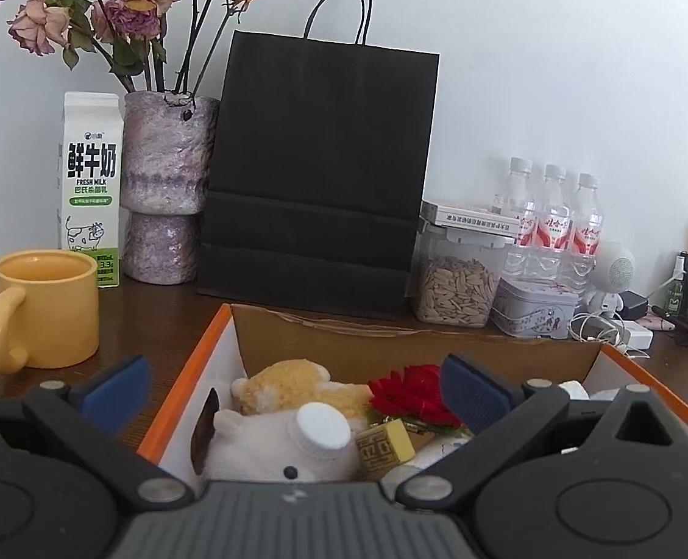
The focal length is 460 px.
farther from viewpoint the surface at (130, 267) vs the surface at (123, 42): The surface at (130, 267).
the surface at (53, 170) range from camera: 23.5 inches.
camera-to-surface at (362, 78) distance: 19.5 inches.
